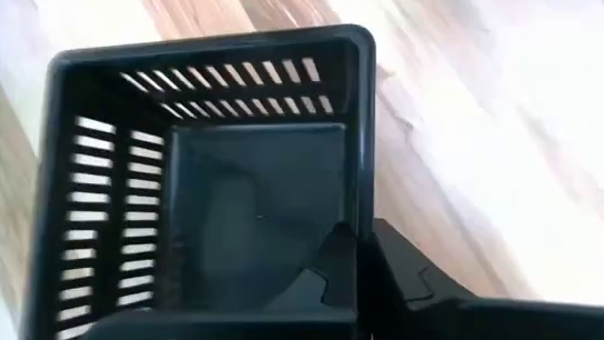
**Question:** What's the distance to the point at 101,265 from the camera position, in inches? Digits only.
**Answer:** 5.7

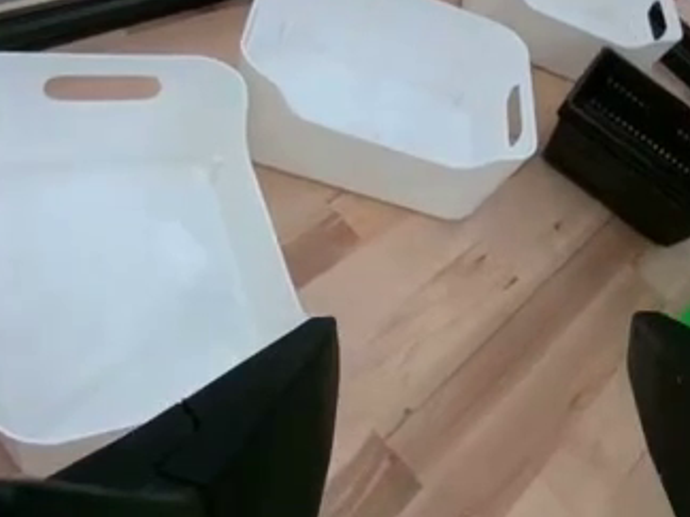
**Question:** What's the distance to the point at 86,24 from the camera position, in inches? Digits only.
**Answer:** 18.4

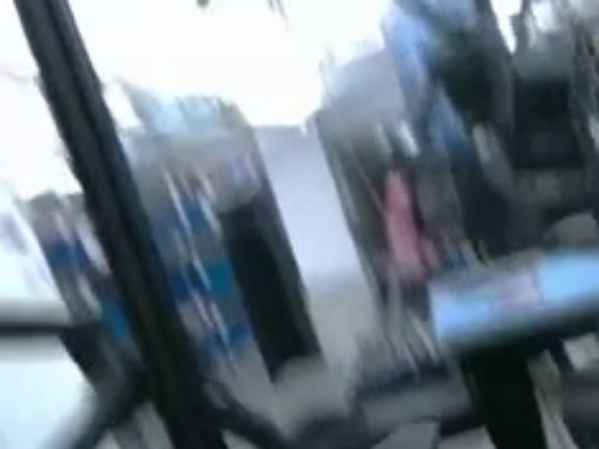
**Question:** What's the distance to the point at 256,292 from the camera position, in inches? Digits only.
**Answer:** 74.2

